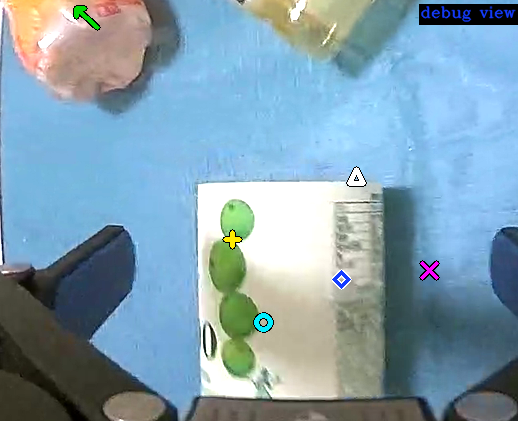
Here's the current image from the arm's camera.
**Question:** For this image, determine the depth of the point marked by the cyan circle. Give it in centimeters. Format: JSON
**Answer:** {"value_cm": 17.7}

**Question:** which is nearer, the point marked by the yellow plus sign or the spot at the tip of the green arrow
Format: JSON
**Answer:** {"value": "point marked by the yellow plus sign"}

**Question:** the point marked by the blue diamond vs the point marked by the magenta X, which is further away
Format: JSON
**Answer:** {"value": "point marked by the magenta X"}

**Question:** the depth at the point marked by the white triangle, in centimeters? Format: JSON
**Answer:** {"value_cm": 22.8}

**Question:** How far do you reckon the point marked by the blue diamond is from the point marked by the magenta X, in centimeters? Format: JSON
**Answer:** {"value_cm": 5.3}

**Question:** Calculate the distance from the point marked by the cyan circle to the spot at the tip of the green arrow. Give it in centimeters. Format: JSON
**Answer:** {"value_cm": 14.2}

